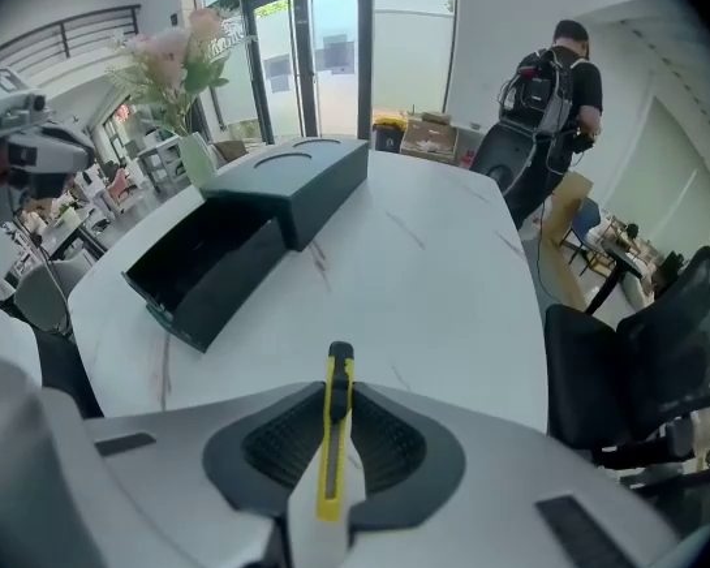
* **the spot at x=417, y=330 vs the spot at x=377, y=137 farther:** The spot at x=377, y=137.
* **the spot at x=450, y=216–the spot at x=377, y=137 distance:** 2.406 m.
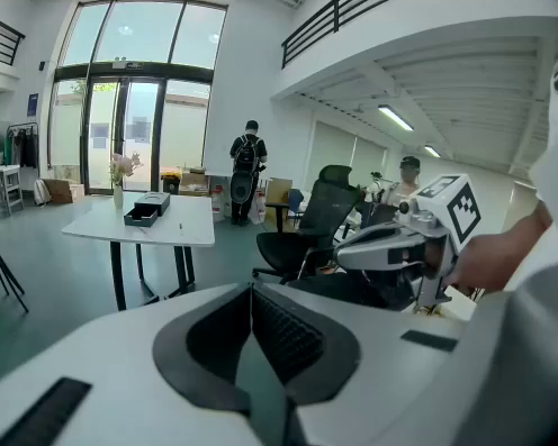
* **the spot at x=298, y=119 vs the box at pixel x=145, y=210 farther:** The spot at x=298, y=119.
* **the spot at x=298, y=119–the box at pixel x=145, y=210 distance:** 3.675 m.
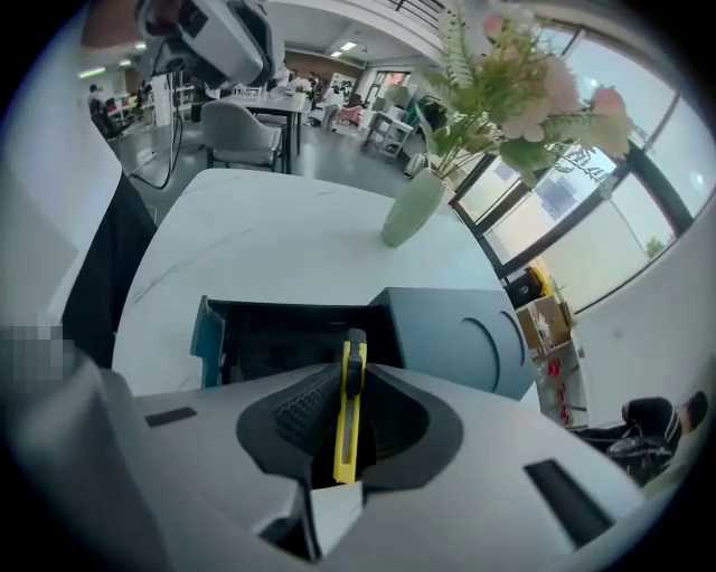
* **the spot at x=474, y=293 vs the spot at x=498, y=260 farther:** The spot at x=498, y=260.
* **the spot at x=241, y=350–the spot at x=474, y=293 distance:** 0.260 m.
